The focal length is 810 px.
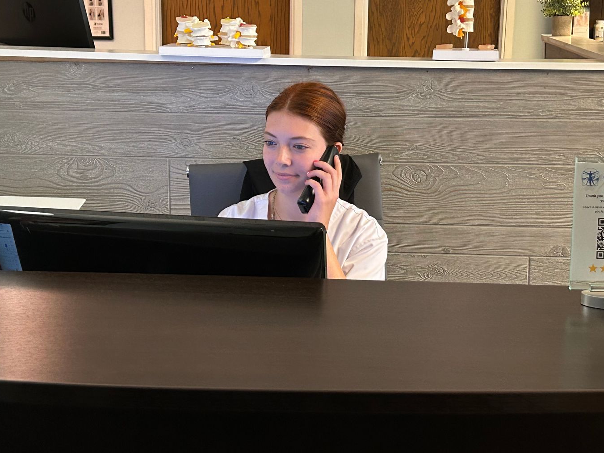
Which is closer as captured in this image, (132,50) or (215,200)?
(215,200)

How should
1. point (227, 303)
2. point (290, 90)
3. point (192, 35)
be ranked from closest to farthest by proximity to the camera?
point (227, 303)
point (290, 90)
point (192, 35)

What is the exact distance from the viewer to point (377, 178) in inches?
90.9

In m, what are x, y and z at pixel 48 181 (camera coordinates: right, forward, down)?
(-0.88, 2.86, -0.16)

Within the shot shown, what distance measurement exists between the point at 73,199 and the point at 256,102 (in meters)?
0.69

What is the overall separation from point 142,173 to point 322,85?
1009 millimetres

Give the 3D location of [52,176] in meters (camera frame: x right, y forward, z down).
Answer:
(-0.86, 2.86, -0.18)

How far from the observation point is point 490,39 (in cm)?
556

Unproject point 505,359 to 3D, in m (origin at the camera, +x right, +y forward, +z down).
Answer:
(0.19, 0.76, 0.12)

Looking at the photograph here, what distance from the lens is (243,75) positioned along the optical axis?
2728 mm

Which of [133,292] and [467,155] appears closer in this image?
[133,292]

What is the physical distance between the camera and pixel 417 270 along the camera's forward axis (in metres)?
2.83

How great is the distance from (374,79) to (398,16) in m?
3.02

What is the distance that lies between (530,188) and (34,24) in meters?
1.88

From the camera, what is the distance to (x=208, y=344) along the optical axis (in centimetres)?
80

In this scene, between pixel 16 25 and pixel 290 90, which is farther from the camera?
pixel 16 25

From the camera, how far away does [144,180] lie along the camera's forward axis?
2.83 meters

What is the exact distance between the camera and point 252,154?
9.13 feet

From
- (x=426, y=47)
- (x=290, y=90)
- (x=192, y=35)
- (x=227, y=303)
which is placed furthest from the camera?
(x=426, y=47)

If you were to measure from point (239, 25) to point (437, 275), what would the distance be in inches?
43.2

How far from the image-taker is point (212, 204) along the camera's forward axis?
2.28 m

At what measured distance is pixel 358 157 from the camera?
7.58ft

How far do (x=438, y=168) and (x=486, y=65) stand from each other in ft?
1.23
